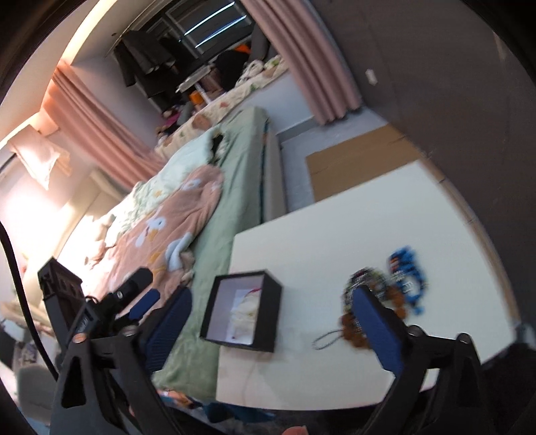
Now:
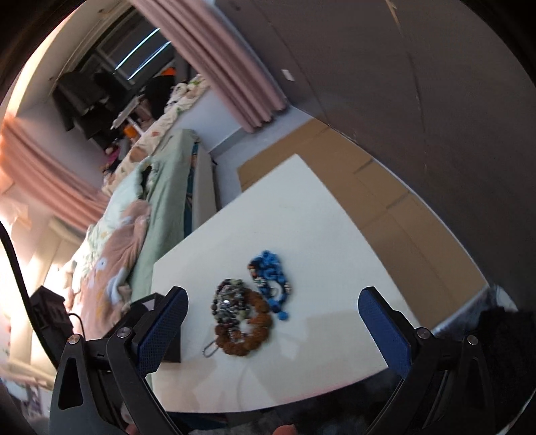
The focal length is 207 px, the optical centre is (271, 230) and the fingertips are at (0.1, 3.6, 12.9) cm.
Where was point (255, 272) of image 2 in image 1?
[397, 265]
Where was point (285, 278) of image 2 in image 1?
[422, 276]
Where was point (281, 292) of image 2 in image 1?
[418, 289]
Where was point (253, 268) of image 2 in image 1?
[397, 261]
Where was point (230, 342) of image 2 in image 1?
[359, 334]
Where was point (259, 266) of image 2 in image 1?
[400, 260]
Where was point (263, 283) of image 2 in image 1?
[401, 278]
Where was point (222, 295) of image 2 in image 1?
[359, 284]
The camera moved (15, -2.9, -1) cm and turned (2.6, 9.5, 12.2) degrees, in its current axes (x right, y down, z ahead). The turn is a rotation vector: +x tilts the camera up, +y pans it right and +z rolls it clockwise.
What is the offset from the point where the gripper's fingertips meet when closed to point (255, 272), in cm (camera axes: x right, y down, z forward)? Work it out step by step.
Match in image 1: (397, 265)
Lens distortion: too large to triangulate
Depth ≈ 26.1 cm
Right of the camera = (x - centre x) × depth / focal length = (255 - 271) × 26.1 / 207 = -2.0 cm
Down from the camera = (y - centre y) × depth / focal length = (272 - 230) × 26.1 / 207 = 5.3 cm
From the fingertips = (right, down, depth) - fingertips = (-2.0, 5.3, 26.1) - (0.1, 3.6, 12.9) = (-2.1, 1.7, 13.2) cm
Would the fingertips close on that exact spot? no
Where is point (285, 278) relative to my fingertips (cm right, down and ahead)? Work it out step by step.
Match in image 1: (422, 276)
Lens distortion: too large to triangulate
Depth ≈ 24.5 cm
Right of the camera ≈ 1.8 cm
Down from the camera ≈ 5.8 cm
From the fingertips = (right, down, depth) - fingertips = (1.8, 5.8, 24.5) - (0.1, 3.6, 12.9) = (1.7, 2.2, 11.6) cm
Would the fingertips close on that exact spot? no
